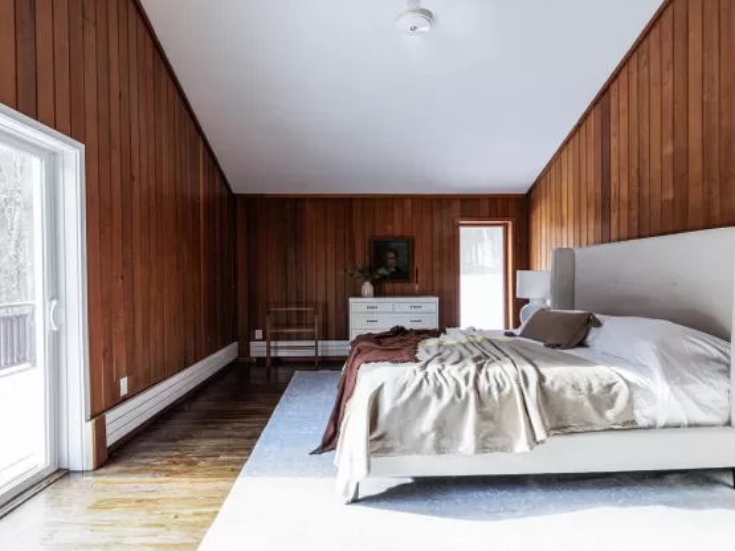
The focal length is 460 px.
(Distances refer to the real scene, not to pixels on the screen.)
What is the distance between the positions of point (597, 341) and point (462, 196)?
353cm

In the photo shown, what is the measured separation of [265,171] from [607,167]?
3.58m

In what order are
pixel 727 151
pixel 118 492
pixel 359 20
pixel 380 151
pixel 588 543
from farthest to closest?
pixel 380 151
pixel 359 20
pixel 727 151
pixel 118 492
pixel 588 543

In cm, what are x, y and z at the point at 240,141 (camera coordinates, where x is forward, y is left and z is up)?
(484, 134, 141)

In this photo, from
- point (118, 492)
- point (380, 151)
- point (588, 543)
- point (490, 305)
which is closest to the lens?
point (588, 543)

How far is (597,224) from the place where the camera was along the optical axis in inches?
166

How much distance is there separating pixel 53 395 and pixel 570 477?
286 centimetres

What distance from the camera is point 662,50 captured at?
327 cm

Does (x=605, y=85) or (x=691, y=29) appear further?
(x=605, y=85)

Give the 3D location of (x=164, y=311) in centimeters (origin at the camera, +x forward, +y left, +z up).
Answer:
(376, 168, -30)

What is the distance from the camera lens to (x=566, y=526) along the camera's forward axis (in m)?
1.94

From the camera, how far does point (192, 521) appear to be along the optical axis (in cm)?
200

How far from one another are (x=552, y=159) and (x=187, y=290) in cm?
412

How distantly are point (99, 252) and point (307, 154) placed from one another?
9.07 feet

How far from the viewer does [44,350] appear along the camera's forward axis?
248cm

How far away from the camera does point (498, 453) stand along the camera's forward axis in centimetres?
213

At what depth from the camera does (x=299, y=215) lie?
6060mm

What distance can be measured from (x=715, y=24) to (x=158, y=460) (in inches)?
166

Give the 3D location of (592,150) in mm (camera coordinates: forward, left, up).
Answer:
(4302, -2080, 1155)

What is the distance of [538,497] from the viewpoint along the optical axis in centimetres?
220

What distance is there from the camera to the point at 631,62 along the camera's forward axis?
3663mm

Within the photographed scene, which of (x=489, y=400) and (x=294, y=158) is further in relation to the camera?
(x=294, y=158)
